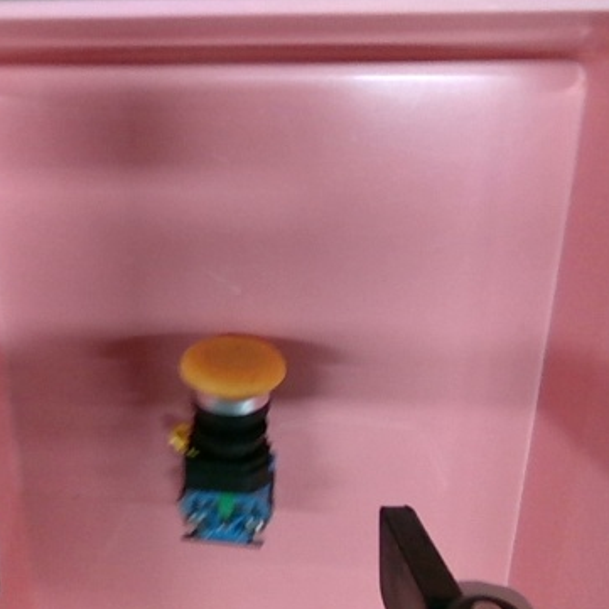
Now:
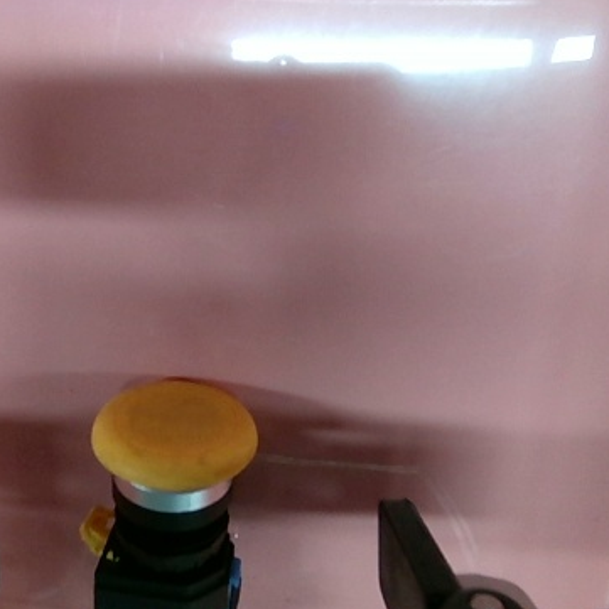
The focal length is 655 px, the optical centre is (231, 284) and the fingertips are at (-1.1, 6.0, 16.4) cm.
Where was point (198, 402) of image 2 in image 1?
[246, 344]
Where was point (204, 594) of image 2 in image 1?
[255, 470]
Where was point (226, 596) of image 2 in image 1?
[268, 475]
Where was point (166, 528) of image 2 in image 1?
[229, 426]
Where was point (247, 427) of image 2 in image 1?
[279, 360]
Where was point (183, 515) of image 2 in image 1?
[240, 417]
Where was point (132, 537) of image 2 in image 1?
[206, 433]
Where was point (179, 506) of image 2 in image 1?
[237, 411]
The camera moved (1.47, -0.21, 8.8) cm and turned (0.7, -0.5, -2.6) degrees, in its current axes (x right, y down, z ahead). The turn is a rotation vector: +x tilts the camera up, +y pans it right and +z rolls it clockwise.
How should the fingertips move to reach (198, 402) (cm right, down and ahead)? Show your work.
Match in image 1: (246, 344)
Lens distortion: small
Without the rotation = (246, 344) rotated by (-0.7, 0.5, 2.6) degrees = (249, 353)
Shift in x = 249 - 198 = 51 px
Pixels from centre = 249 - 231 = 18 px
Depth = (focal length · move right - pixels from centre · move ahead) / shift = (655 · 1.47 - 18 · 8.8) / 51 = (962.85 - 158.4) / 51 = 804.45 / 51 = 15.8 cm
Right of the camera = (x - centre x) · depth / focal length = (198 - 231) · 15.8 / 655 = -0.8 cm
Down from the camera = (y - centre y) · depth / focal length = (402 - 284) · 15.8 / 655 = 2.8 cm
Offset = (right, down, depth) - fingertips = (-0.8, 2.8, 15.8) - (-1.1, 6.0, 16.4) = (0.3, -3.2, -0.6) cm
Between the fingers? no
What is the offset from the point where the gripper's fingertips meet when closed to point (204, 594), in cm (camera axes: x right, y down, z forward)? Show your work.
Match in image 1: (255, 470)
Lens distortion: small
Without the rotation = (255, 470) rotated by (-0.7, 0.5, 2.6) degrees = (252, 480)
Shift in y = 480 - 594 = -114 px
Pixels from centre = 480 - 284 = 196 px
Depth = (focal length · move down - pixels from centre · move ahead) / shift = (655 · (-0.21) - 196 · 8.8) / (-114) = (-137.55 - 1724.8) / (-114) = -1862.35 / (-114) = 16.3 cm
Right of the camera = (x - centre x) · depth / focal length = (204 - 231) · 16.3 / 655 = -0.7 cm
Down from the camera = (y - centre y) · depth / focal length = (594 - 284) · 16.3 / 655 = 7.7 cm
Offset = (right, down, depth) - fingertips = (-0.7, 7.7, 16.3) - (-1.1, 6.0, 16.4) = (0.4, 1.7, -0.1) cm
Between the fingers? maybe
